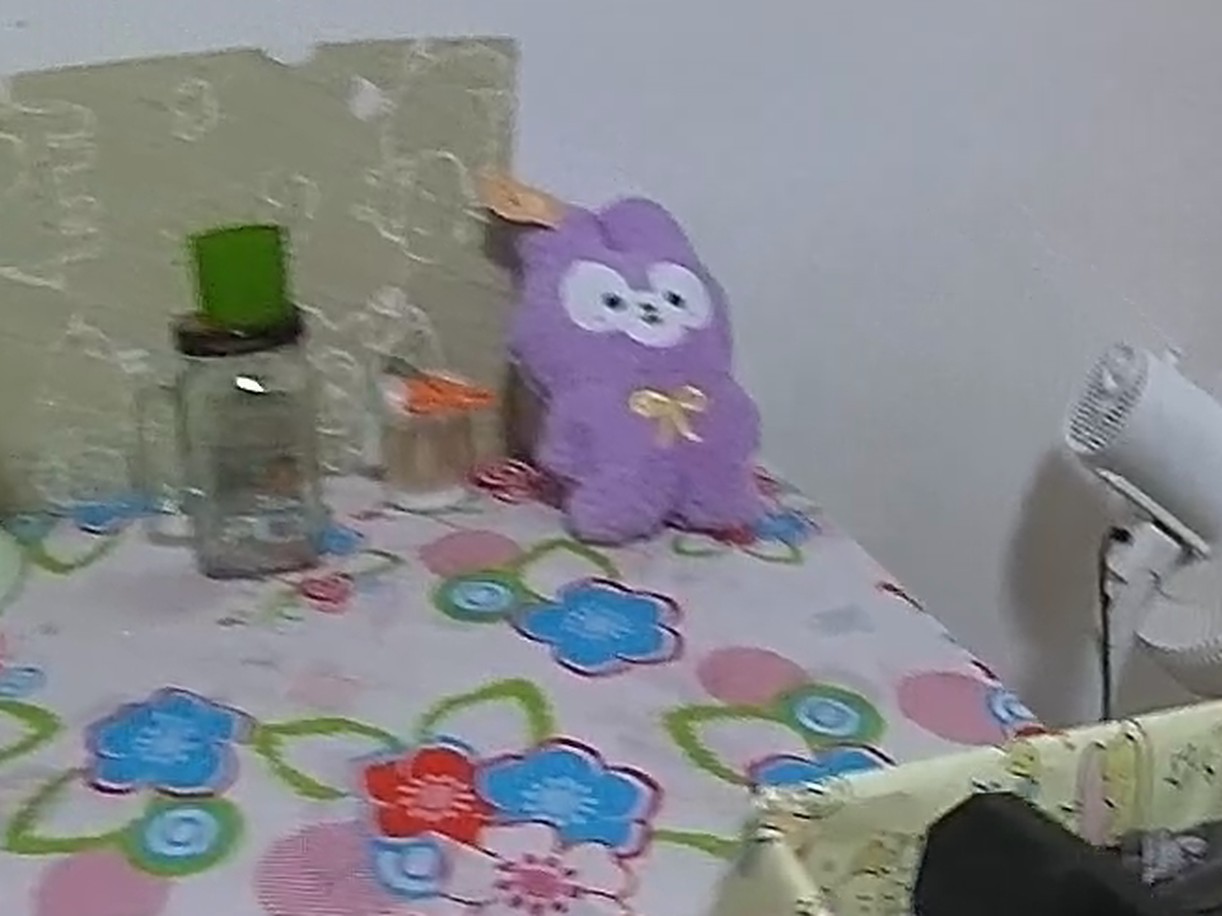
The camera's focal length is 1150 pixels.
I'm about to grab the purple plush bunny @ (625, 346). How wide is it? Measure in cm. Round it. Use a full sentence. Side to side, the width of the purple plush bunny @ (625, 346) is about 12 centimeters.
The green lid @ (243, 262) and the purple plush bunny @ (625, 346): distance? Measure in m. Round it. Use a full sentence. Measured in 3D, the distance from the green lid @ (243, 262) to the purple plush bunny @ (625, 346) is 0.22 meters.
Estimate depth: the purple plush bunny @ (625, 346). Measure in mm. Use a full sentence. Looking through the camera, the purple plush bunny @ (625, 346) is about 643 millimeters away.
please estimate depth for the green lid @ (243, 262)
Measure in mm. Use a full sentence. The distance from the camera to the green lid @ (243, 262) is 566 millimeters.
